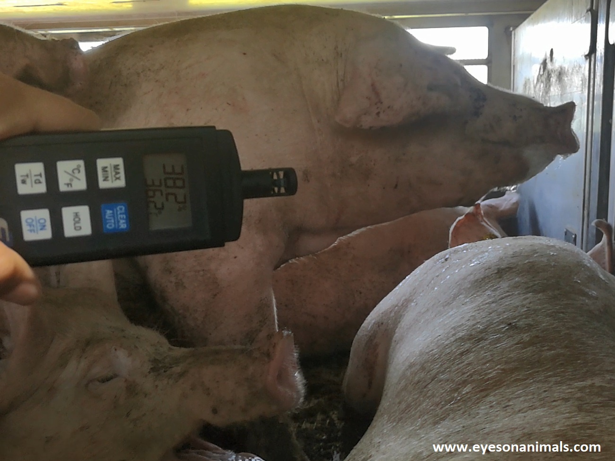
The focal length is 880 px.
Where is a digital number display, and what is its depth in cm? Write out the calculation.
Position in the image: (167, 191)
Opposite edges: (163, 154), (171, 228)
Size in pixels = √((171 − 163)² + (228 − 154)²) = 74 px
True size ≈ 3.1 cm
Depth = focal length × true size ÷ size in pixels = 880 × 3.1 ÷ 74 = 36.9 cm
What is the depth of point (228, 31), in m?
0.514
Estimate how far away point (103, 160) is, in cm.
35.6
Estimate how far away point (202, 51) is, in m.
0.500
